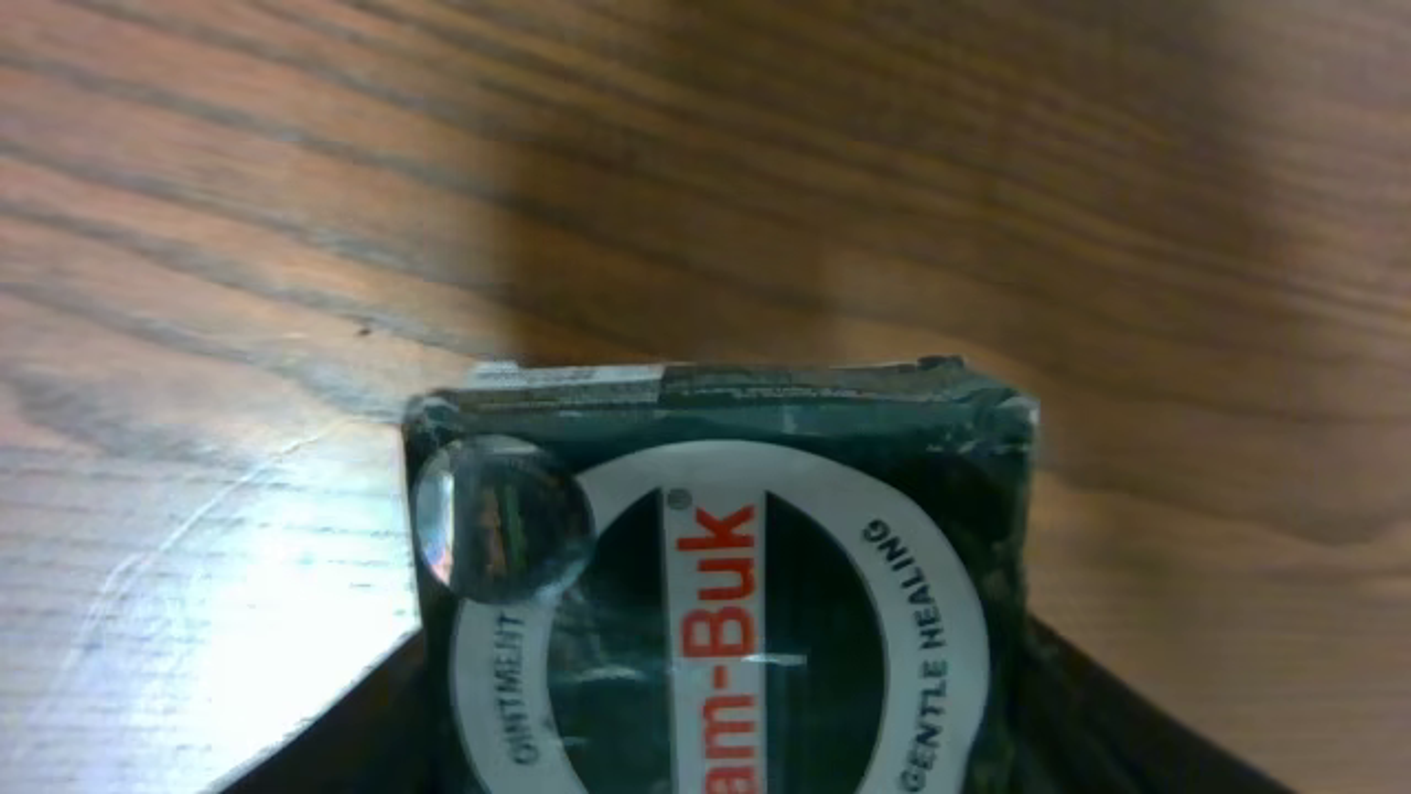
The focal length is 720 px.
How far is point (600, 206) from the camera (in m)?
0.145
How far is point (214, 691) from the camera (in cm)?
14.2
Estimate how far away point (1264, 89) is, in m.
0.184
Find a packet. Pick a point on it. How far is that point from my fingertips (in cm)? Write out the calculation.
Where the fingertips would meet: at (697, 656), depth ≈ 9.5 cm
Packet: at (717, 539), depth ≈ 6.8 cm
Ahead = object depth − fingertip depth = 6.8 − 9.5 = -2.7 cm
Right of the fingertips ≈ 0.2 cm
Down from the fingertips ≈ -2.1 cm
Distance = √(ahead² + right² + down²) = √((-2.7)² + 0.2² + (-2.1)²) = 3.4 cm
